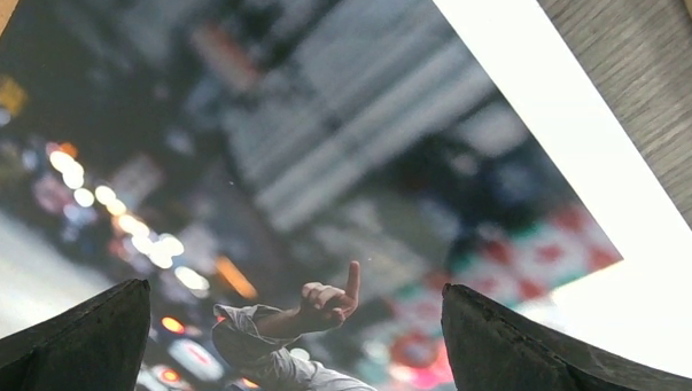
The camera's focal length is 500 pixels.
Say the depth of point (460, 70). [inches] Approximately 5 in
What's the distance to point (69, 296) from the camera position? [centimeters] Approximately 20 cm
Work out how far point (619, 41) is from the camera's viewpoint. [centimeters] Approximately 12 cm
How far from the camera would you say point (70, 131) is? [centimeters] Approximately 16 cm
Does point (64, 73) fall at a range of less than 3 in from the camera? No
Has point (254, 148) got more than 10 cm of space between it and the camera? Yes
